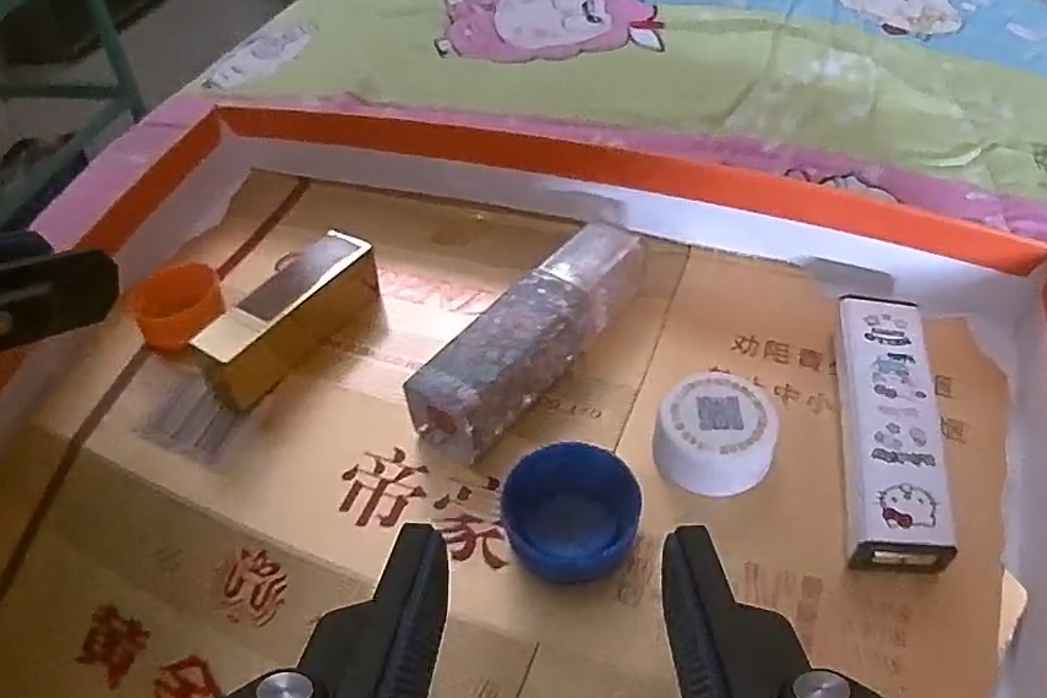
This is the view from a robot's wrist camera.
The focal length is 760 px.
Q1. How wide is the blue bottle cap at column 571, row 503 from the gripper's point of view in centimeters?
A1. 3.0 centimeters or so.

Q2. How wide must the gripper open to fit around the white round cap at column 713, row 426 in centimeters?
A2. It measures about 2.8 centimeters.

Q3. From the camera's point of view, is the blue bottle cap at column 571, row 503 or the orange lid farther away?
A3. It's the orange lid.

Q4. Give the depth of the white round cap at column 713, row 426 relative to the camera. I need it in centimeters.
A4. I'd say 17.3 centimeters.

